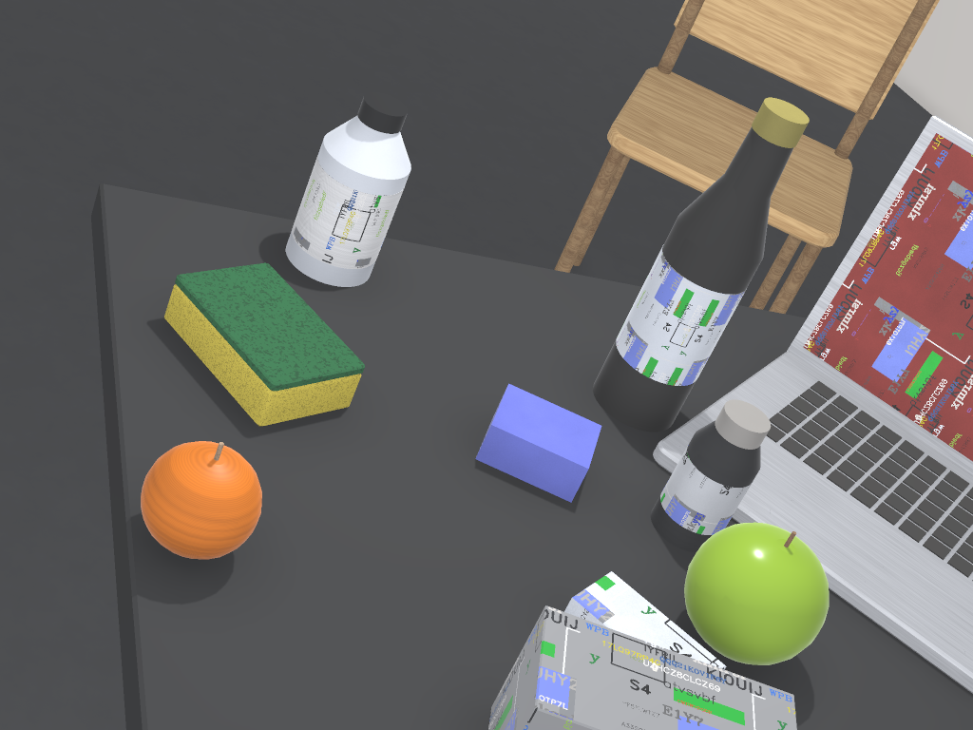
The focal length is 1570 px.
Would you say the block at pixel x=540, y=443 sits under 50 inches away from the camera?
yes

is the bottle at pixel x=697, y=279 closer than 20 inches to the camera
no

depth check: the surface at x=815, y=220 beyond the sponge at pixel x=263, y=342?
yes

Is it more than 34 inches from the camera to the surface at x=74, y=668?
yes

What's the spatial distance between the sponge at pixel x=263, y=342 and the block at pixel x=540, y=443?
6.9 inches

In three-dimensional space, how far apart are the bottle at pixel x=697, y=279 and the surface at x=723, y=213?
1.8 inches

